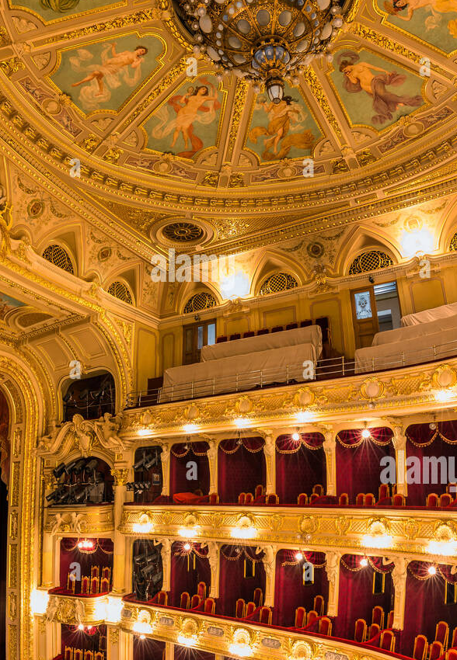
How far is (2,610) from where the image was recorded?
2068 cm

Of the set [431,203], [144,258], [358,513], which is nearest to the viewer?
[358,513]

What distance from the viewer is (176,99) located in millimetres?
14918

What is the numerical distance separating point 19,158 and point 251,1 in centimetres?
731

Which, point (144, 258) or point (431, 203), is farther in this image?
point (144, 258)

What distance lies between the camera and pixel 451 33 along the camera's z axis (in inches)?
514

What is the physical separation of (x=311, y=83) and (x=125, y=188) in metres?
6.19

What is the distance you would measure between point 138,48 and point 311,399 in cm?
987

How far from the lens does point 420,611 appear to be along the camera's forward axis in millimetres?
13622

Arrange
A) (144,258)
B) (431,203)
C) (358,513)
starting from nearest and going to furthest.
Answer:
(358,513), (431,203), (144,258)

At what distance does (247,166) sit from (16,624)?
56.4 feet

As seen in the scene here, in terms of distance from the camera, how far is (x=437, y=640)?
13.2 metres

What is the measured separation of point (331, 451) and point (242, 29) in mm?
10582

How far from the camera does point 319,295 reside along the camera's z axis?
1889 cm

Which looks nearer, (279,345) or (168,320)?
(279,345)

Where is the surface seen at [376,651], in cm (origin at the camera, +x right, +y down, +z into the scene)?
(317, 693, 1280)

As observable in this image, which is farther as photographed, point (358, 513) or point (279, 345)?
point (279, 345)

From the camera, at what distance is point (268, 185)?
1758 centimetres

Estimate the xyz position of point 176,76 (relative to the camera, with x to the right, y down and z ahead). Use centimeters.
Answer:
(-134, -655, 1428)

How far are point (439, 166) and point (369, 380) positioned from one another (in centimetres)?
652

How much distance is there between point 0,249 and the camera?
14.8 metres

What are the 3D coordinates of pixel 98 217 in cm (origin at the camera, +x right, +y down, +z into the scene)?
(-417, -361, 1775)

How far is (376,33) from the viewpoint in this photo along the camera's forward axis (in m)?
13.2
